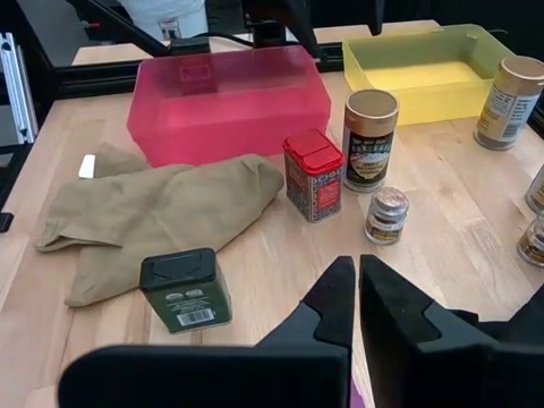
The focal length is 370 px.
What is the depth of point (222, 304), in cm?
31.8
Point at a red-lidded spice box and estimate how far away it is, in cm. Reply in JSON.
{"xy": [313, 156], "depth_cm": 38.1}
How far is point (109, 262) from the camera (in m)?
0.369
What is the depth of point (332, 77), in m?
0.650
